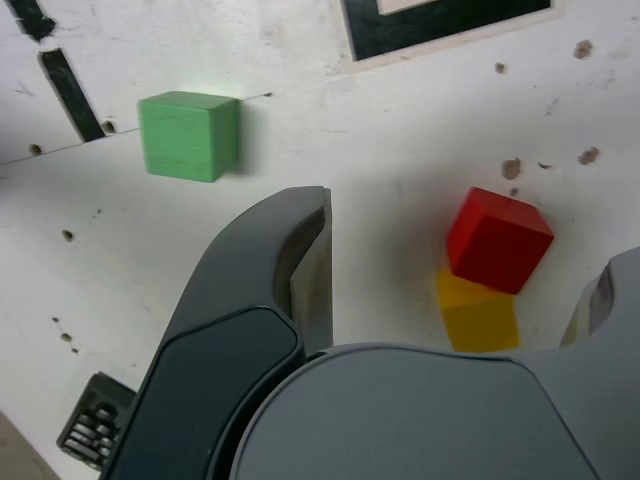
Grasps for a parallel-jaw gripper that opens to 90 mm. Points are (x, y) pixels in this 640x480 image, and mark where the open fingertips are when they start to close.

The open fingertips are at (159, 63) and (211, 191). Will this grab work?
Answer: Yes

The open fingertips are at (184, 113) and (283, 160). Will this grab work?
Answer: No

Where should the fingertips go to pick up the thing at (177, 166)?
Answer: [[154, 71], [238, 188]]

